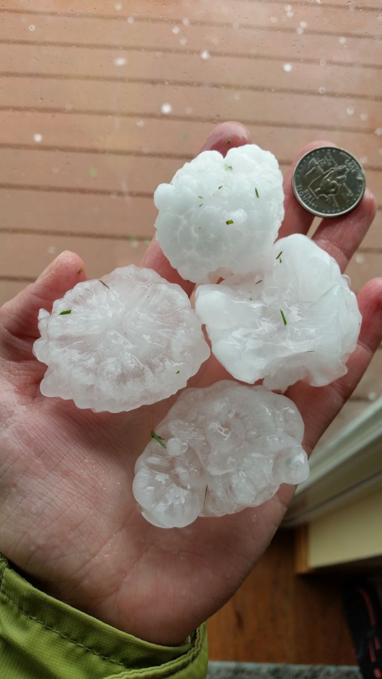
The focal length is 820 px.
the ice chunk at 120,342 distance from viewpoint (cm) = 25
the point at 117,153 distance from viewpoint (cm) = 33
the lumpy white hailstone at 219,454 distance from viewpoint (cm) = 24
the quarter coin at 328,181 distance from viewpoint (cm) = 29
the point at 187,219 distance from viewpoint (cm) = 25
